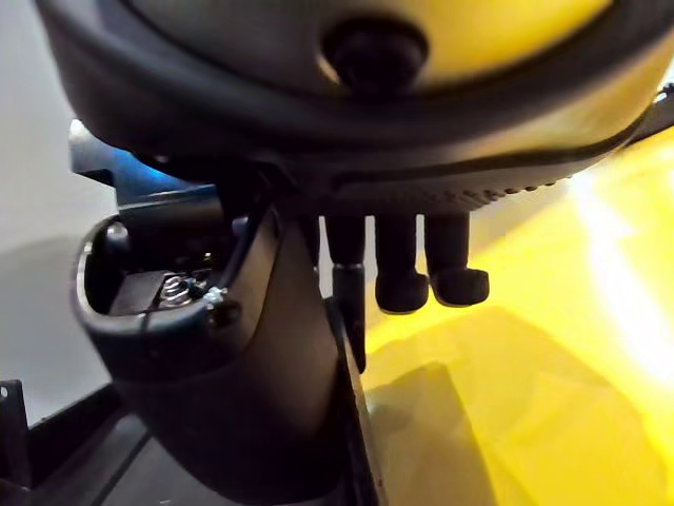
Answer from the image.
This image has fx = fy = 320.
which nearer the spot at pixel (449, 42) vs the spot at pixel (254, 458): The spot at pixel (449, 42).
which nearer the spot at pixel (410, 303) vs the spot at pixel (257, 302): The spot at pixel (257, 302).
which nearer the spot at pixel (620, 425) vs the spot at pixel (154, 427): The spot at pixel (154, 427).
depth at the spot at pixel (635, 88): 5.0 cm.
